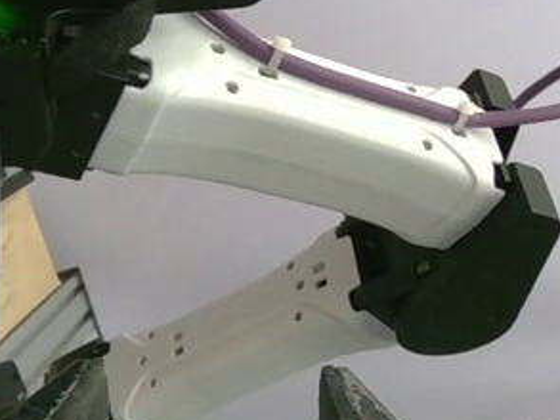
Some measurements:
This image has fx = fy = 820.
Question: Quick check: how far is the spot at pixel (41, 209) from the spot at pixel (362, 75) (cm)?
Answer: My estimate is 56.2 cm.

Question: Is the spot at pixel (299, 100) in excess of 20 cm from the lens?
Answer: Yes

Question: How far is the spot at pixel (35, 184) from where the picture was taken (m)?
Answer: I'd estimate 0.835 m.

